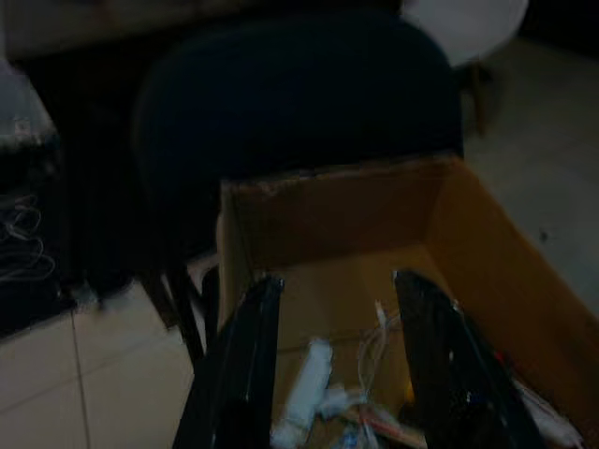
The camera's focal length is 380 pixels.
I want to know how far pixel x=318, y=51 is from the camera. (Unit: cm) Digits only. 45
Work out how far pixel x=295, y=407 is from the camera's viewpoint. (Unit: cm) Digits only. 43
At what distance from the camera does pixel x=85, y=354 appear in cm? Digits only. 94
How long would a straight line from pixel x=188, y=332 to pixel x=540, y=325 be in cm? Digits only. 40
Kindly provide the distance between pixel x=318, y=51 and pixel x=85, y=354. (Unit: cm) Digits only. 91
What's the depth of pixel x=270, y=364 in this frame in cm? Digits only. 9
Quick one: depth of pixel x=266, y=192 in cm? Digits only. 47
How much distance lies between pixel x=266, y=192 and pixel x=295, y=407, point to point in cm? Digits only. 25
